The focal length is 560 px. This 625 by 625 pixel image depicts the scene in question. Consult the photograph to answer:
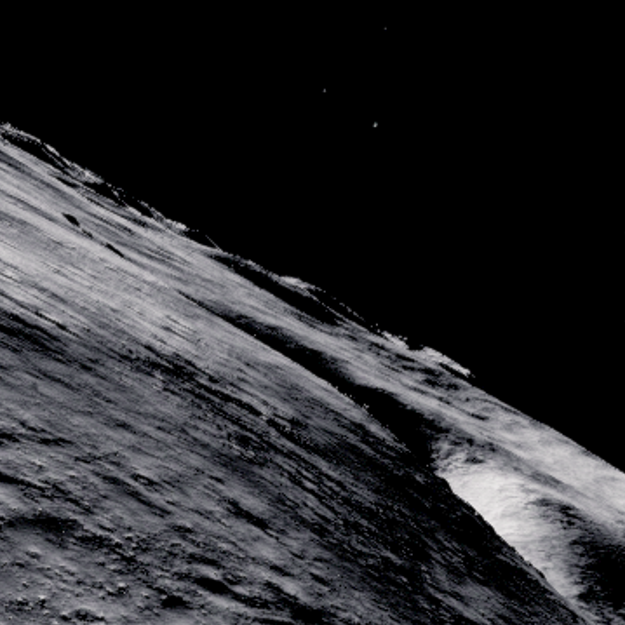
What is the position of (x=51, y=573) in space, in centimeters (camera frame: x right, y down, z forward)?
(-342, 349, 728)

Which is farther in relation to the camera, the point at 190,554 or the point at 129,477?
the point at 129,477

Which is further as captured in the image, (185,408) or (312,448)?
(312,448)

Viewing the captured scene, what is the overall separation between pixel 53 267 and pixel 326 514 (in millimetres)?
17164

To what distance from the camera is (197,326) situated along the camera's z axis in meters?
32.4

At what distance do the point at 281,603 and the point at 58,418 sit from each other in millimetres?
5873

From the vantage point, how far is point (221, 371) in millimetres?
24852

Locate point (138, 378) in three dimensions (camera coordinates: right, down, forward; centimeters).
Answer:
(-525, 215, 1727)

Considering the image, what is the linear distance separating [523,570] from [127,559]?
27.4m

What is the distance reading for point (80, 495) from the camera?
9.40 metres

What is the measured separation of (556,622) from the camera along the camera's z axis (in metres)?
23.8

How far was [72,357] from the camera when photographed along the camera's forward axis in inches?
612

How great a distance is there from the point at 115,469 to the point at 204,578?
3023mm

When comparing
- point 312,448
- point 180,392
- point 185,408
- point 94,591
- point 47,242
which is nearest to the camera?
point 94,591

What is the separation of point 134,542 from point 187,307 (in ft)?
99.7

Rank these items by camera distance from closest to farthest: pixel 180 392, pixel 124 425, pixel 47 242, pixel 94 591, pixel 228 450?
1. pixel 94 591
2. pixel 124 425
3. pixel 228 450
4. pixel 180 392
5. pixel 47 242

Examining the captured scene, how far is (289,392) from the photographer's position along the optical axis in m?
29.4

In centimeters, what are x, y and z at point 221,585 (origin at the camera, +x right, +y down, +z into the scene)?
(-158, 487, 951)

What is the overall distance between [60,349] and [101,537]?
8142mm

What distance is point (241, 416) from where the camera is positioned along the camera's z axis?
2025cm

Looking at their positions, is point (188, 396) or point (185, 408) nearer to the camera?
point (185, 408)

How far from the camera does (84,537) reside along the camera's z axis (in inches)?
331

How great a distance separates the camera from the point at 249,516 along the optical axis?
1301 cm
